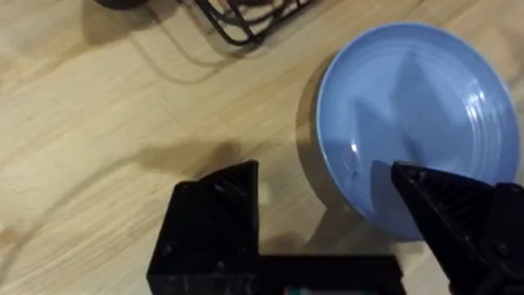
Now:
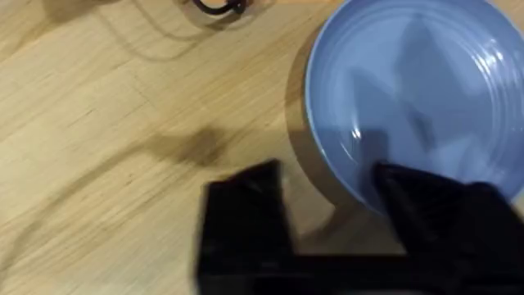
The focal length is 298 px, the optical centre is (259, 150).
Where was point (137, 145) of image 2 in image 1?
[163, 158]
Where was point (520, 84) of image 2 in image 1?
[497, 119]
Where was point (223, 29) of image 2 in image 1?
[243, 57]
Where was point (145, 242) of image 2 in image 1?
hidden
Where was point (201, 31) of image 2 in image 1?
[222, 58]
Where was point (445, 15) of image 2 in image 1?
[434, 55]
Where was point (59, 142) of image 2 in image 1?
[91, 153]
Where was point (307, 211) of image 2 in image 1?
[313, 223]
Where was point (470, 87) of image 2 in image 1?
[455, 118]
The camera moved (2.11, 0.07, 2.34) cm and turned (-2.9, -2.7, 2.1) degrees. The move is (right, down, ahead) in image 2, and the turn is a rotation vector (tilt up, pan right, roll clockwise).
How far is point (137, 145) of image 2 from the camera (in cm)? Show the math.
Match in image 1: (163, 158)
Lens distortion: small
Corrected for the turn = (163, 158) rotated by (2.9, 2.7, -2.1) degrees = (178, 146)
Shift in x = 178 − 137 = 41 px
Pixels from centre = 178 − 259 = -81 px
Depth = (focal length × move right − pixels from centre × move ahead) ÷ shift = (298 × 2.11 − (-81) × 2.34) ÷ 41 = (628.78 − (-189.54)) ÷ 41 = 818.32 ÷ 41 = 20.0 cm
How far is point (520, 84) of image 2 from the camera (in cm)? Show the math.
Match in image 1: (497, 119)
Lens distortion: small
Corrected for the turn = (497, 119) rotated by (2.9, 2.7, -2.1) degrees = (521, 93)
Shift in y = 93 − 84 = 9 px, too small to triangulate
Depth by eye ≈ 22.4 cm
